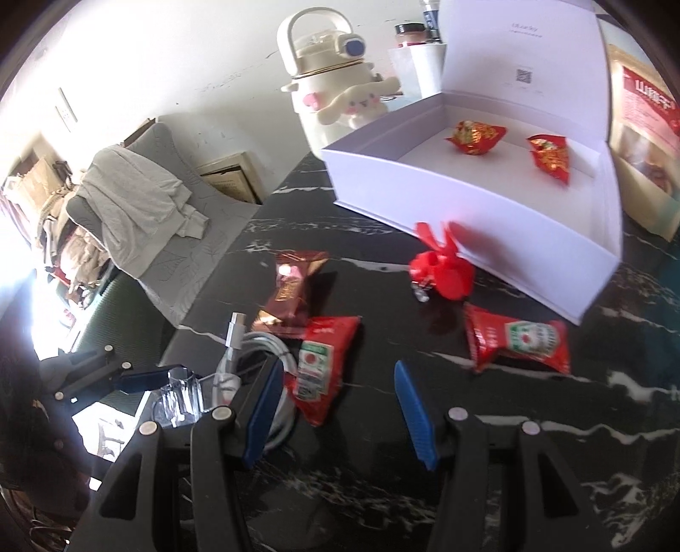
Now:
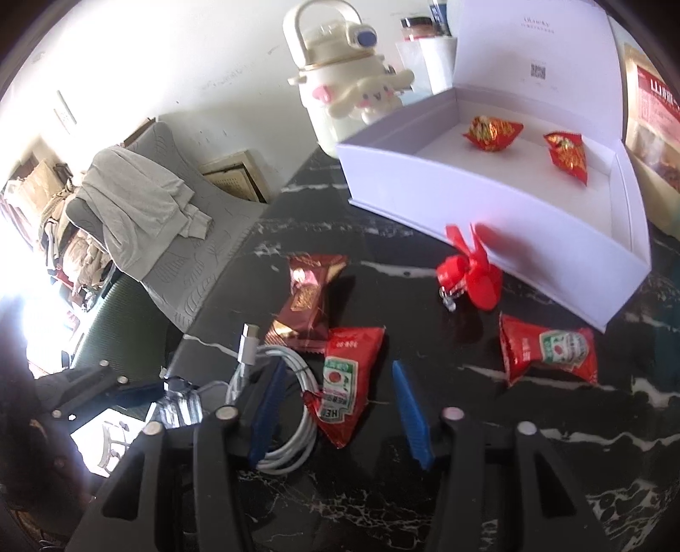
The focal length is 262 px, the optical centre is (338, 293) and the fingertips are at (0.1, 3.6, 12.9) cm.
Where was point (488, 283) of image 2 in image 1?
[456, 276]
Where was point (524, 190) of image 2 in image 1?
[498, 192]
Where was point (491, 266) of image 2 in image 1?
[460, 261]
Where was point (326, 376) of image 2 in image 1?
[303, 357]
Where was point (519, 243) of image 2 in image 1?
[490, 239]
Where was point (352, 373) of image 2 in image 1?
[327, 356]
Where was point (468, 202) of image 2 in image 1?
[445, 203]
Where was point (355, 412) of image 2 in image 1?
[330, 392]
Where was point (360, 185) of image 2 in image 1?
[344, 187]
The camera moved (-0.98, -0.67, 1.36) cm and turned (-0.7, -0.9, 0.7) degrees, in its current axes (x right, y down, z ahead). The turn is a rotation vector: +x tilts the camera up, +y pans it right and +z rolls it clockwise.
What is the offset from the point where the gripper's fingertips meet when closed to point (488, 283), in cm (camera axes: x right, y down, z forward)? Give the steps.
In image 1: (456, 276)
Lens distortion: too large to triangulate
Depth by eye ≈ 11.6 cm
Right of the camera ≈ 7.6 cm
Down from the camera ≈ -0.5 cm
From the fingertips = (right, down, depth) - fingertips = (7.6, -0.5, 11.6) - (0.1, 3.6, 12.9) = (7.5, -4.1, -1.3) cm
Between the fingers? no
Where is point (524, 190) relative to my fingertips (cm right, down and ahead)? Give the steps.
In image 1: (498, 192)
Lens distortion: too large to triangulate
Depth by eye ≈ 16.7 cm
Right of the camera ≈ 15.8 cm
Down from the camera ≈ -8.7 cm
From the fingertips = (right, down, depth) - fingertips = (15.8, -8.7, 16.7) - (0.1, 3.6, 12.9) = (15.7, -12.3, 3.8) cm
Between the fingers? no
